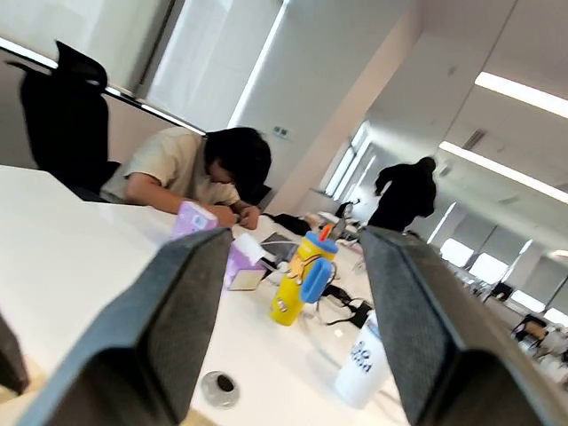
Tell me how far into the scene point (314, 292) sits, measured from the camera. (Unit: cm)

53.9 centimetres.

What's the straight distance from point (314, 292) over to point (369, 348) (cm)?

14.1 centimetres.

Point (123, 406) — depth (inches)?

2.0 inches.

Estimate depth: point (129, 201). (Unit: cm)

82.7 centimetres.

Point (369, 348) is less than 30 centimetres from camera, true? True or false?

False.

